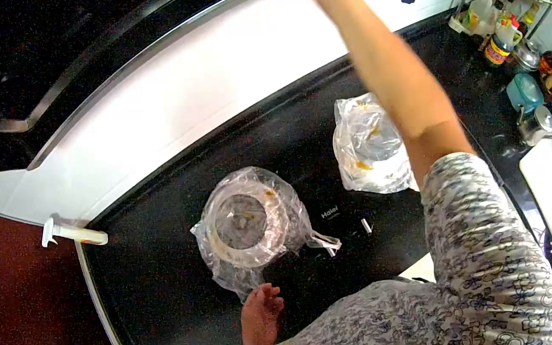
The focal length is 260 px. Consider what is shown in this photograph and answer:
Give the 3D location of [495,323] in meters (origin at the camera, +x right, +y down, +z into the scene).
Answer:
(0.127, 0.095, 0.095)

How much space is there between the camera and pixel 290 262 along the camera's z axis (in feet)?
2.179

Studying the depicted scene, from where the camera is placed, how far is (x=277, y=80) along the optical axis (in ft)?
2.183

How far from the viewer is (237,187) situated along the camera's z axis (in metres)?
0.686

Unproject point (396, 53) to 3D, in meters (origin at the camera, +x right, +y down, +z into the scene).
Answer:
(0.124, -0.126, 0.234)

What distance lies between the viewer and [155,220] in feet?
2.713

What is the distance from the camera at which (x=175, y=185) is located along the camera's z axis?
2.608ft

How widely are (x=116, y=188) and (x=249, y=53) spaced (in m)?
0.567

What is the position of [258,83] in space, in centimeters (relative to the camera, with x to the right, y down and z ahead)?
(-5.0, -23.2, 65.8)

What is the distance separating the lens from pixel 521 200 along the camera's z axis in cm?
53.7

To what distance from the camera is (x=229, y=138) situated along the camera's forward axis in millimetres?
758

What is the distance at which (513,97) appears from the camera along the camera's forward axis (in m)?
0.585

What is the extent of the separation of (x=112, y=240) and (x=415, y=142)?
98.7 cm

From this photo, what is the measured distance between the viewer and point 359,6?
0.240 meters
